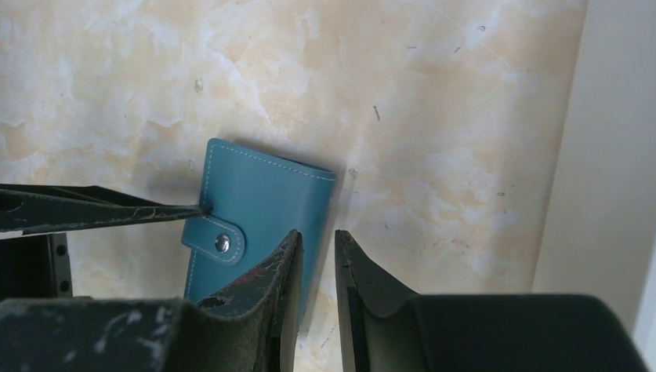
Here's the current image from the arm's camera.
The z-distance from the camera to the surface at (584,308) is 3.3 centimetres.
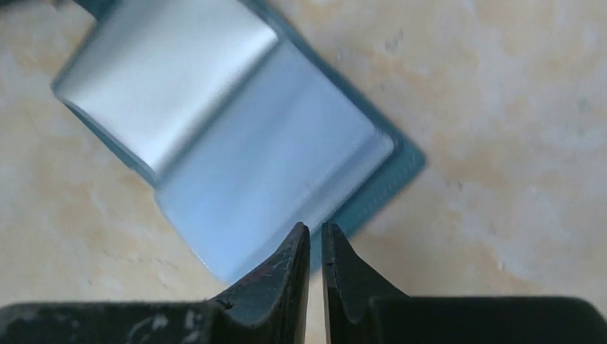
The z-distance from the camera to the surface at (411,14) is 16.6 centimetres.
